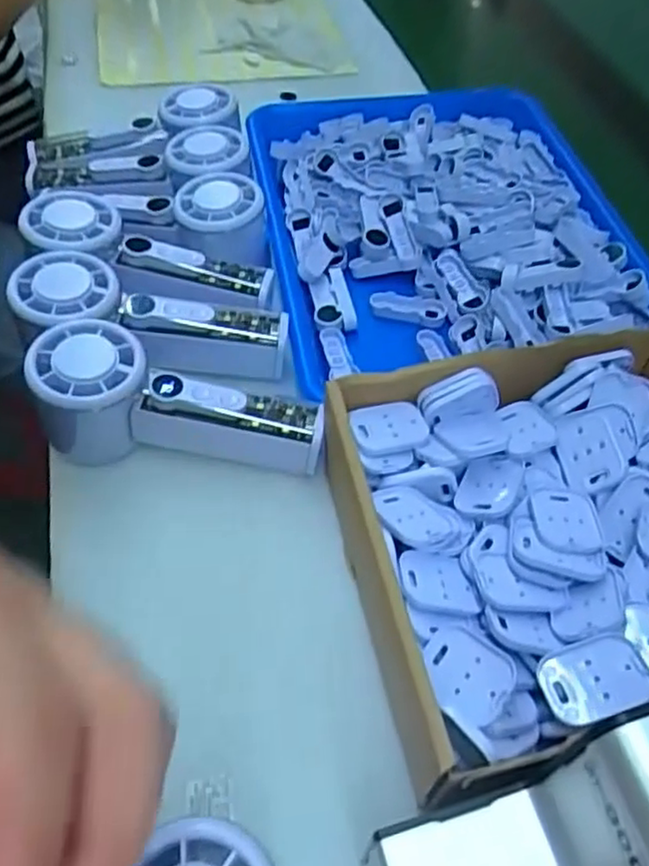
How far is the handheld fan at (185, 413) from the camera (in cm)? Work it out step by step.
Edge pixels: (33, 396), (321, 408)
Real size ≈ 15.3 cm
Apparent size = √((321 − 33)² + (408 − 396)²) = 288 px
Focal length ≈ 690 px
Distance from the camera = focal length × real size / apparent size = 690 × 15.3 / 288 = 36.7 cm
